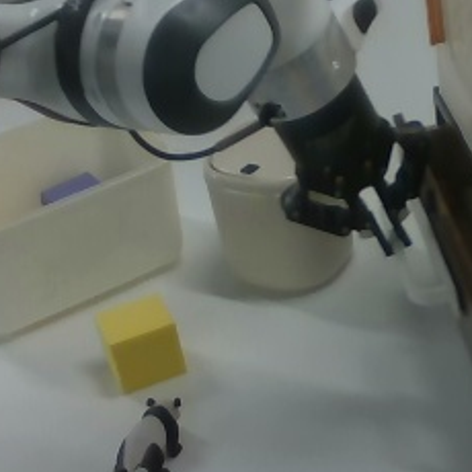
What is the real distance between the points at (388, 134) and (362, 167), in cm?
3.2
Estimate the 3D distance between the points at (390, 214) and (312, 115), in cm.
13.3
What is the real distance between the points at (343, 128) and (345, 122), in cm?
0.5
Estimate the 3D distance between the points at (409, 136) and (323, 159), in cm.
8.4
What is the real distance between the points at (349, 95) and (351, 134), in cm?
3.0
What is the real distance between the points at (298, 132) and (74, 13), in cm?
18.5
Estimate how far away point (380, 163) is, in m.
0.97
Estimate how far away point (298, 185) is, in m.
0.97
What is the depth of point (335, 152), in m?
0.92
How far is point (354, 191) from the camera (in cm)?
97.2
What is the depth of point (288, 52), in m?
0.85
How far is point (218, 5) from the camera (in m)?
0.78
